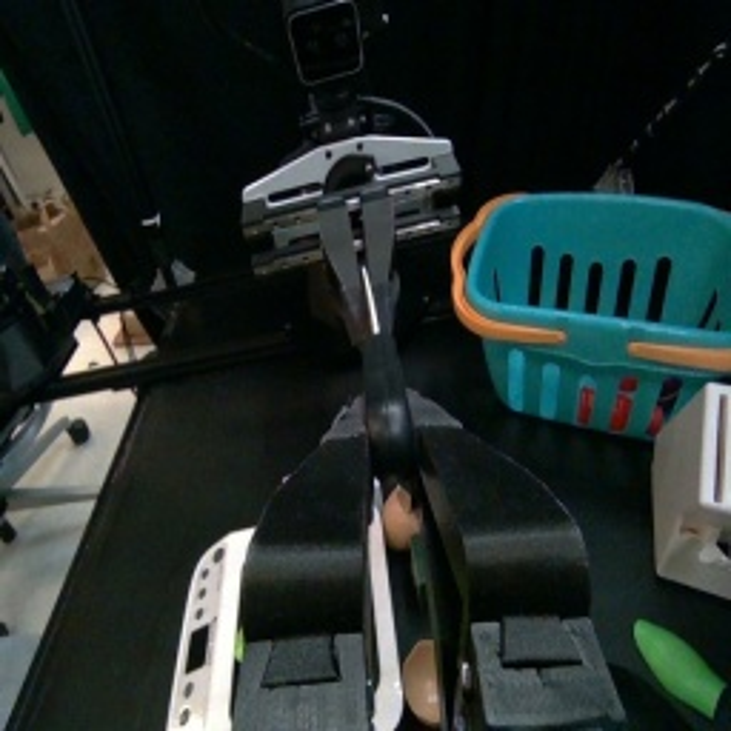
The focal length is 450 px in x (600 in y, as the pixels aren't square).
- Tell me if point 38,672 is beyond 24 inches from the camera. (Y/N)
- N
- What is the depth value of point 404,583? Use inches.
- 16.2 inches
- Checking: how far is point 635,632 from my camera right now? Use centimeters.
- 34.6 centimeters
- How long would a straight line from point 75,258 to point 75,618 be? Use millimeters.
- 1928 millimeters
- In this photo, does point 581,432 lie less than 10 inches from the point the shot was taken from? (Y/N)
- N
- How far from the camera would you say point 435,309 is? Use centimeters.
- 64.1 centimeters
